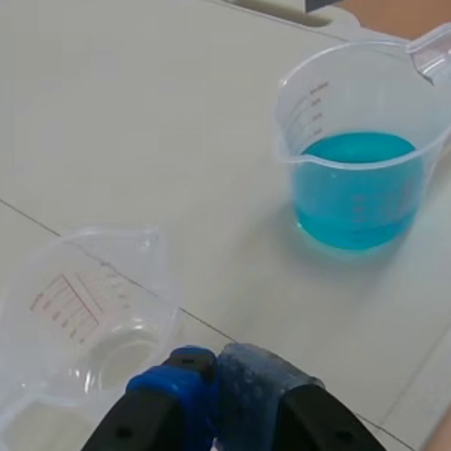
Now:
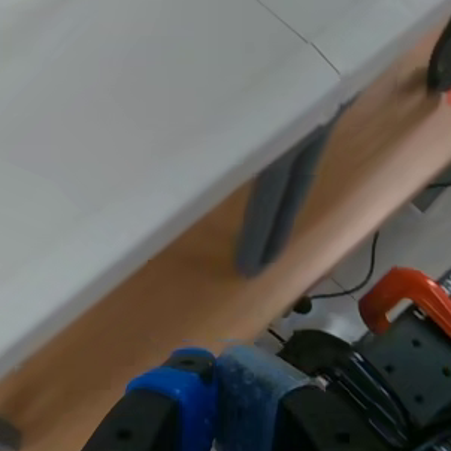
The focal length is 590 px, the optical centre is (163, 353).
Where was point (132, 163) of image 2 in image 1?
out of view
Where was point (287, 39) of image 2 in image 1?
hidden
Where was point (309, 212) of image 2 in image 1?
out of view
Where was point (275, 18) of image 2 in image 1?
hidden
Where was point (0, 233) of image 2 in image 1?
out of view
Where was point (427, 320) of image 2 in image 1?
out of view
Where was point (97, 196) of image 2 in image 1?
out of view
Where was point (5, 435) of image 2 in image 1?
out of view
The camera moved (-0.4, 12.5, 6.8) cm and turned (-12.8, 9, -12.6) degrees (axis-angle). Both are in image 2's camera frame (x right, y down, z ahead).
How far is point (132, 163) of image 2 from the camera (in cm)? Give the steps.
In image 1: out of view, so can't triangulate
Estimated depth ≈ 24.5 cm
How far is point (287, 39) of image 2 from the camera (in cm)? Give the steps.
In image 1: hidden, so can't triangulate
Estimated depth ≈ 26.2 cm
